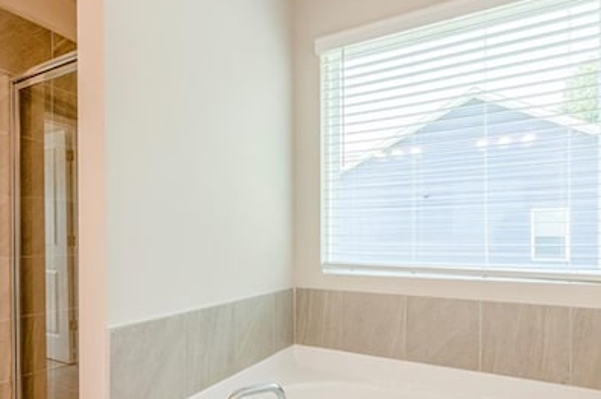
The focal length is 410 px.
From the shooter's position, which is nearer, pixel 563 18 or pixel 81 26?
pixel 81 26

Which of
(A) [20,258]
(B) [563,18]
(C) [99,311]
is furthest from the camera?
(A) [20,258]

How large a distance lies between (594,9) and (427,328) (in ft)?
4.61

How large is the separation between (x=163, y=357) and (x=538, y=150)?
163 cm

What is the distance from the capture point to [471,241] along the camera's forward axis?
1.80 meters

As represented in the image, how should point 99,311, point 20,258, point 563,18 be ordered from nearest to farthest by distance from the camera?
1. point 99,311
2. point 563,18
3. point 20,258

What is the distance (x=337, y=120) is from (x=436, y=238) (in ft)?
2.52

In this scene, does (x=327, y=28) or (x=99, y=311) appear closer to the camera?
(x=99, y=311)

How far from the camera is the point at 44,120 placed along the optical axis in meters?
2.13

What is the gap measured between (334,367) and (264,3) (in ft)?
5.95

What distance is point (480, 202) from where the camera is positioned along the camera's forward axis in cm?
179

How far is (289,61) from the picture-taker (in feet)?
7.21

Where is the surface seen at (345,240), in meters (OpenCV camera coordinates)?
(0.22, 0.21, 2.07)

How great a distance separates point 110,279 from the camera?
1.13m

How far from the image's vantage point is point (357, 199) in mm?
2066

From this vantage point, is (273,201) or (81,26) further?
(273,201)

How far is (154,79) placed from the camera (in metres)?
1.33

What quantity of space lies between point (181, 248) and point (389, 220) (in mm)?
1024

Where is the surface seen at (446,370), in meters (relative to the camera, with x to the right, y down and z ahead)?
(0.64, 0.76, 1.78)

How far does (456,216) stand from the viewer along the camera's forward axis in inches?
72.2

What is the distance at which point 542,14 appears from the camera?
1756mm

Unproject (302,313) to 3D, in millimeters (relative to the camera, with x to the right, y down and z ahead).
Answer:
(5, 608, 2116)

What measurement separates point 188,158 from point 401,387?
134 cm
